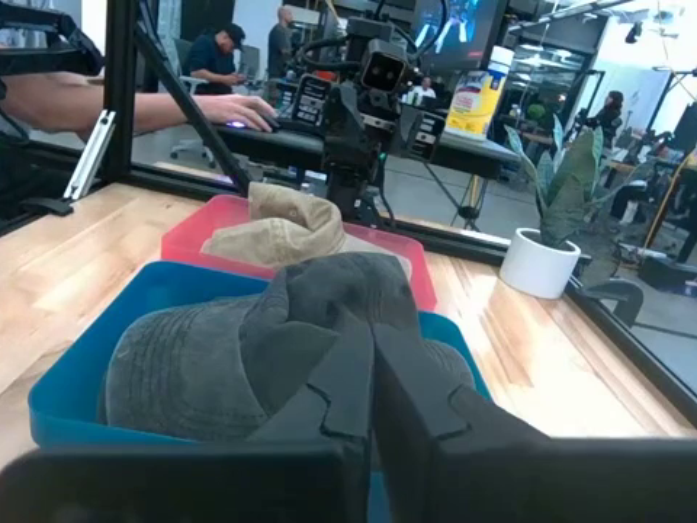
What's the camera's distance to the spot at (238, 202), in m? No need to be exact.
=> roughly 0.56 metres
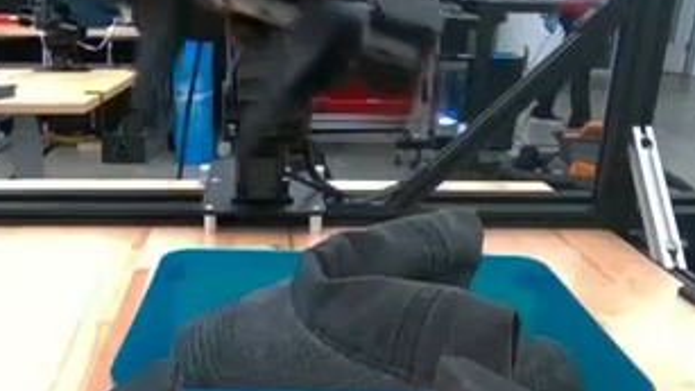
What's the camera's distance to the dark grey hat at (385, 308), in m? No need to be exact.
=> roughly 0.37 metres
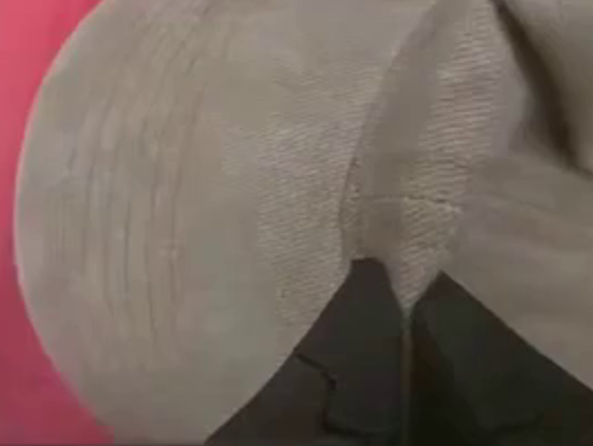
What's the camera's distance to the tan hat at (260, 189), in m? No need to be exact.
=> roughly 0.11 metres
